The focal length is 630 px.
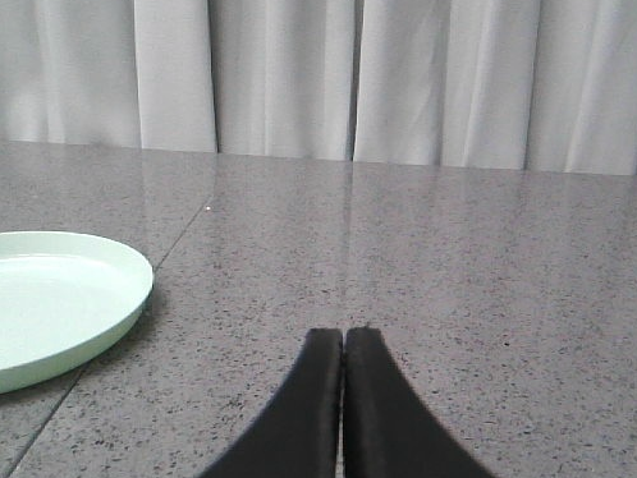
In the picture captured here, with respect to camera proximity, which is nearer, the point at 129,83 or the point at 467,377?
the point at 467,377

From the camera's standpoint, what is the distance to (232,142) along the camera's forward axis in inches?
31.13

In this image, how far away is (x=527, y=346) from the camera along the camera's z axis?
0.38 m

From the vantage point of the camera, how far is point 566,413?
1.067 ft

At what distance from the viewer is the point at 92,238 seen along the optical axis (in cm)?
46.0

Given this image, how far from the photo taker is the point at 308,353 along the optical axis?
10.4cm

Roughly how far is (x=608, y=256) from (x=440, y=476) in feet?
1.66

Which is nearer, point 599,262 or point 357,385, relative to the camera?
point 357,385

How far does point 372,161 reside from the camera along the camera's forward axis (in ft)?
2.63

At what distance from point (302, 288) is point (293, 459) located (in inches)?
14.71

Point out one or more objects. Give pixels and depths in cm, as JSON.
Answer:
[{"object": "plate", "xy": [27, 306], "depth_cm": 32.7}]

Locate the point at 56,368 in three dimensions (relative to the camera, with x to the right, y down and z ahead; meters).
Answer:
(-0.118, 0.059, 0.295)

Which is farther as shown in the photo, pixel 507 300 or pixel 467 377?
pixel 507 300

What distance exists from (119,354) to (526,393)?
22.1cm

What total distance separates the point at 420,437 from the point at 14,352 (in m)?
0.29

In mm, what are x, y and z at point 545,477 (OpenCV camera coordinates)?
(101, 107, 283)

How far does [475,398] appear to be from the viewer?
0.33m

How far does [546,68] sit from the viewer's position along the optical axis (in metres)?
0.78
